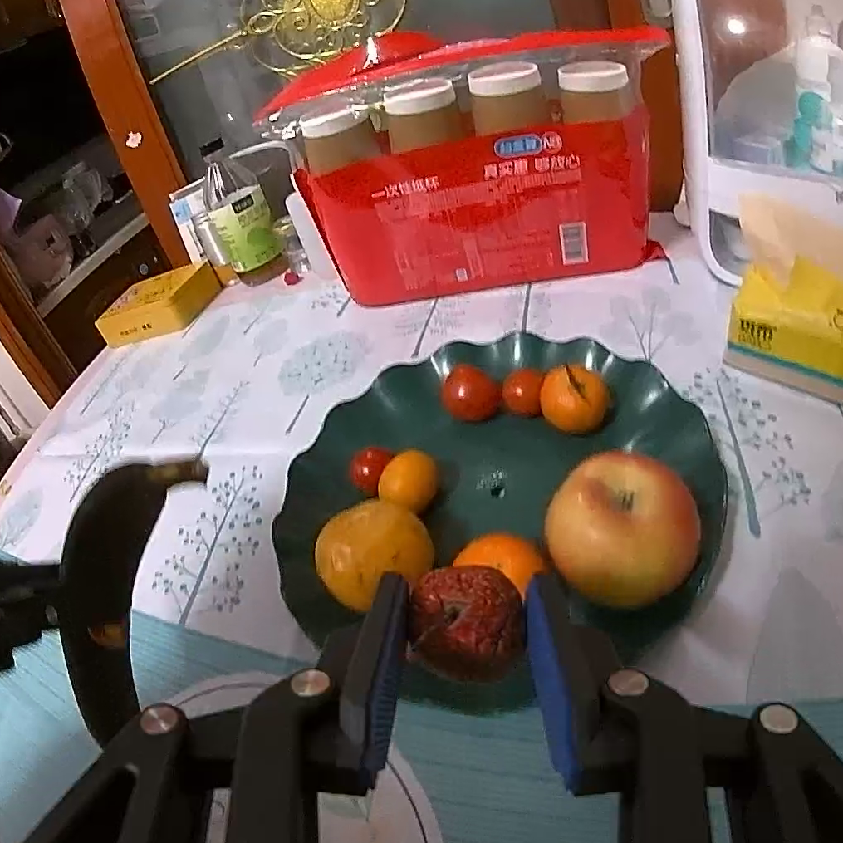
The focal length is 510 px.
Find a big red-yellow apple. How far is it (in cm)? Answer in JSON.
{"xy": [623, 517], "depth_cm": 18.8}
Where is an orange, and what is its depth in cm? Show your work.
Position in the image: (572, 397)
Edges: (541, 390), (607, 409)
Size in the image = sqrt((607 - 541)**2 + (409 - 390)**2) = 69 px
True size ~ 3.9 cm
Distance from the camera = focal length * true size / size in the image = 510 * 3.9 / 69 = 28.8 cm
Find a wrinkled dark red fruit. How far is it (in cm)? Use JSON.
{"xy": [466, 615], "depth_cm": 11.3}
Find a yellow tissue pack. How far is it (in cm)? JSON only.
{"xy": [821, 322], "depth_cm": 25.0}
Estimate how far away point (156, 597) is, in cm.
28.4
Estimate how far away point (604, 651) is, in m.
0.09
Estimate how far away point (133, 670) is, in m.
0.25
